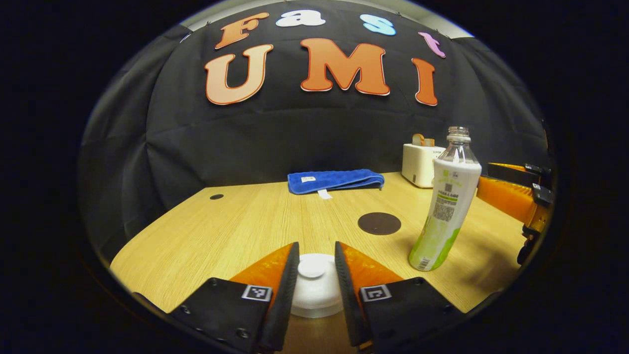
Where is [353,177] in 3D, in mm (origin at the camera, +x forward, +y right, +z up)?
(555, 137, -3)

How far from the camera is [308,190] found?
526mm

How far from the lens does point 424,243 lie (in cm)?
15.2

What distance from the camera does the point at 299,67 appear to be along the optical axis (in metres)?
0.435

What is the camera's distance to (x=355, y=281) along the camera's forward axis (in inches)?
3.00

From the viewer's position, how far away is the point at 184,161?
51.1 cm

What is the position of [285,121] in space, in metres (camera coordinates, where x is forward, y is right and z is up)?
(0.520, -0.100, 0.218)

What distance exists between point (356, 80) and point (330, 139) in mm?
279

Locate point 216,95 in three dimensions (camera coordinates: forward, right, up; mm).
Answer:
(440, -370, 347)

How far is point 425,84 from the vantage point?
430mm

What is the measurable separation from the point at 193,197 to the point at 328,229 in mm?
551

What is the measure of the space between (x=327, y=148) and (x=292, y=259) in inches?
20.08

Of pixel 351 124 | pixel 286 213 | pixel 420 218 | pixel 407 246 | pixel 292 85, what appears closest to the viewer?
pixel 407 246

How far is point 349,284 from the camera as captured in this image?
7.4 centimetres

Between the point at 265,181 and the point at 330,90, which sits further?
the point at 265,181

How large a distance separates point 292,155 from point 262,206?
0.241 m

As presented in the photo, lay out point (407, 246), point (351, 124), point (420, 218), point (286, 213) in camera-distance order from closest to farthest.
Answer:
point (407, 246)
point (420, 218)
point (286, 213)
point (351, 124)

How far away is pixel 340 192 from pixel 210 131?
1.795 feet

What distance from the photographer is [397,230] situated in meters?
0.276

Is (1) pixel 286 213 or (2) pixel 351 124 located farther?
(2) pixel 351 124

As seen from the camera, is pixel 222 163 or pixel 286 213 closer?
pixel 286 213

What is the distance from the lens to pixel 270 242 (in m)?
0.274

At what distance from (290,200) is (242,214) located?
15.8 cm
